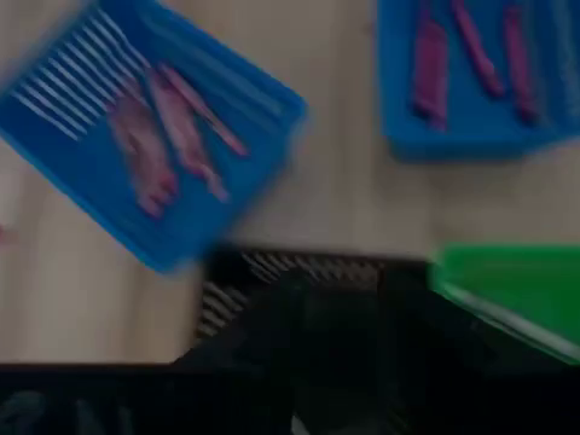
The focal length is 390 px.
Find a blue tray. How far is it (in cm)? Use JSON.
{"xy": [122, 30], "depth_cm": 24.7}
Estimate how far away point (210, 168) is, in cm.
24.8
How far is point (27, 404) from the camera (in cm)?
3.4
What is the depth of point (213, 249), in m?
0.189
